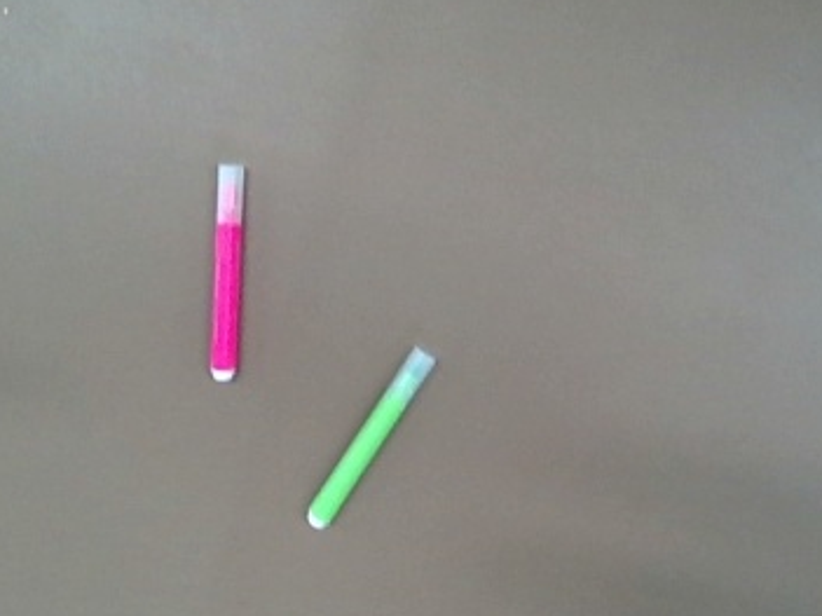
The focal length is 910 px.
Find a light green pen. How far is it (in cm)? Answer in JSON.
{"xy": [420, 361], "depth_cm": 56.2}
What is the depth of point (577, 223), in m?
0.550
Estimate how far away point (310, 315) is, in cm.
56.6
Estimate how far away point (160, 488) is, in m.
0.588
